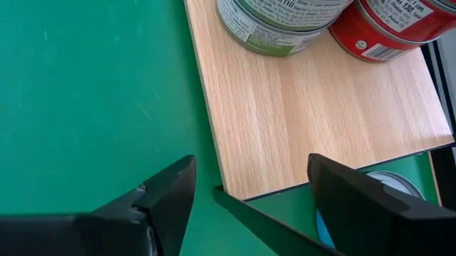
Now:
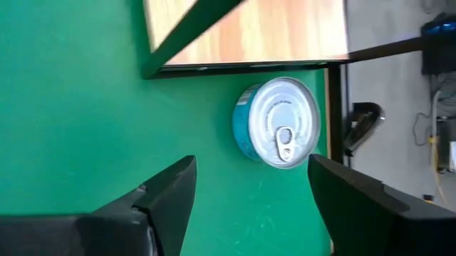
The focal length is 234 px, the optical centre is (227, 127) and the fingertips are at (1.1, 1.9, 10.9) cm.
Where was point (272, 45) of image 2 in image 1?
[351, 152]
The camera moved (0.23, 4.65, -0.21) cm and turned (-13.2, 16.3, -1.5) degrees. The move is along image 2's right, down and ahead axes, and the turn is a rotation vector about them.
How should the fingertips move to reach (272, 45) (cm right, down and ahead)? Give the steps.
Match in image 1: (351, 152)
Lens distortion: small
With the camera's turn undone = (351, 152) rotated by (13.2, -16.3, 1.5) degrees = (275, 100)
Parallax in y = 100 - 45 = 55 px
Pixels from centre = 100 - 127 = -27 px
Depth = (focal length * move down - pixels from centre * move ahead) / parallax = (234 * 4.65 - (-27) * (-0.21)) / 55 = (1088.1 - 5.67) / 55 = 1082.43 / 55 = 19.7 cm
Right of the camera = (x - centre x) * depth / focal length = (272 - 227) * 19.7 / 234 = 3.8 cm
Down from the camera = (y - centre y) * depth / focal length = (45 - 127) * 19.7 / 234 = -6.9 cm
Offset = (right, down, depth) - fingertips = (3.8, -6.9, 19.7) - (1.1, 1.9, 10.9) = (2.7, -8.8, 8.8) cm
Between the fingers? no
